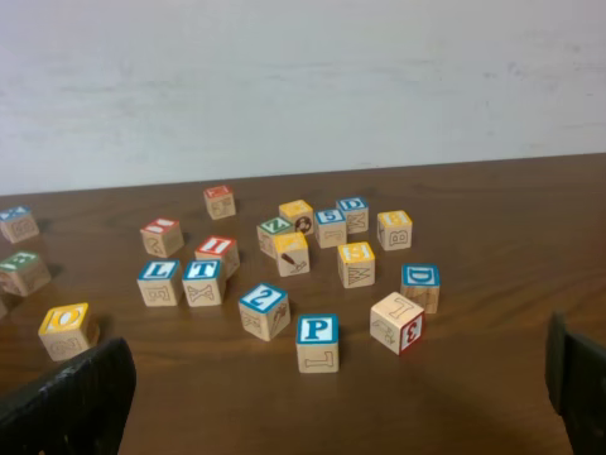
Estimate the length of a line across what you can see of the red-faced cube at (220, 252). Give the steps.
Physical size ≈ 4.1 cm
Edge pixels: (205, 241), (239, 266)
Size in the image = √((239 − 205)² + (266 − 241)²) = 42 px
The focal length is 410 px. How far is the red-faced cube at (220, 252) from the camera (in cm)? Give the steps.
Depth = focal length × physical size ÷ size in the image = 410 × 4.1 ÷ 42 = 40.0 cm
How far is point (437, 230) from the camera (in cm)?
46.9
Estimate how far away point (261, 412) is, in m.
0.276
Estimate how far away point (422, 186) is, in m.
0.569
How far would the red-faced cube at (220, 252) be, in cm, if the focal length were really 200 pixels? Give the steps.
Depth = focal length × physical size ÷ size in the image = 200 × 4.1 ÷ 42 = 19.5 cm
